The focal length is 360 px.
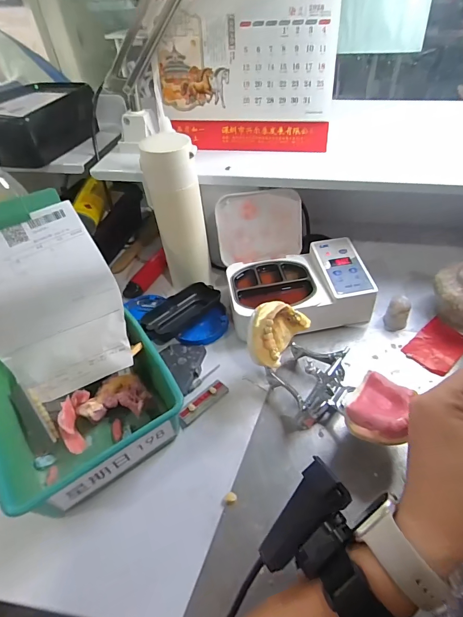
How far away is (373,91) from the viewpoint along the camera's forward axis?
20.42 inches

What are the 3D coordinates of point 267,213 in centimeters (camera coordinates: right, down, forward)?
(5.2, -13.8, 50.0)

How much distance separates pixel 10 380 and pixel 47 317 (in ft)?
0.29

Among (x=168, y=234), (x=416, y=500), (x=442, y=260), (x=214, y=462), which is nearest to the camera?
(x=416, y=500)

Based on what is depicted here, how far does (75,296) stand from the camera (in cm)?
41.9

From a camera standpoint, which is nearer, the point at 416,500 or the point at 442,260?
the point at 416,500

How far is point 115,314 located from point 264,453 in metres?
0.22

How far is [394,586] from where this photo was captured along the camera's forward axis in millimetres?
223

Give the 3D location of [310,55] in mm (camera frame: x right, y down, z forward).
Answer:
(104, -332, 432)

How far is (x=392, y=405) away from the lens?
0.34m

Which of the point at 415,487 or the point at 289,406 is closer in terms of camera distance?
the point at 415,487

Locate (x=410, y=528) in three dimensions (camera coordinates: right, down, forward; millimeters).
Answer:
(114, 138, 230)

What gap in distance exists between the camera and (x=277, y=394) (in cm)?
42.5

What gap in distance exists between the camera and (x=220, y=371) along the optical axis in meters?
0.46

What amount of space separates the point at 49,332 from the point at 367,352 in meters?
0.39

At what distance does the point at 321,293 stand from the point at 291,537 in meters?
0.28

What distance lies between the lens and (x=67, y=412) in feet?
1.31

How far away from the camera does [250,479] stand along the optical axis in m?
0.36

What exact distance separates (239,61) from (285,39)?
66 millimetres

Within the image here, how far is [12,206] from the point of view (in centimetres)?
37.8

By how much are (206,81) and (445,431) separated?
1.641 feet

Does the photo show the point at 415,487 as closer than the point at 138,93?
Yes

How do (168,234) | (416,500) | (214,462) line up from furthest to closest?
1. (168,234)
2. (214,462)
3. (416,500)
